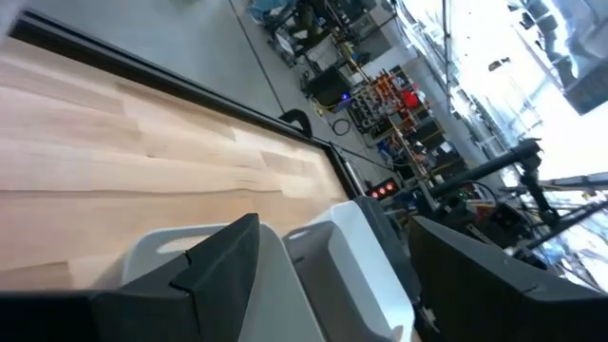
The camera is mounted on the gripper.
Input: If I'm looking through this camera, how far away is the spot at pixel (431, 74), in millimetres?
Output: 3769mm.
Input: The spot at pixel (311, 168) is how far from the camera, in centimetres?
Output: 65.1cm.
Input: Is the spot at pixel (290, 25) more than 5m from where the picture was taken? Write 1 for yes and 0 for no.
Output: 0
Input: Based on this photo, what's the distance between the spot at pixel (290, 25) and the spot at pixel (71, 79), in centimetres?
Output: 360.6cm.
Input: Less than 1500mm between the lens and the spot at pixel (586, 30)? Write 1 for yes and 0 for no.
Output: 0
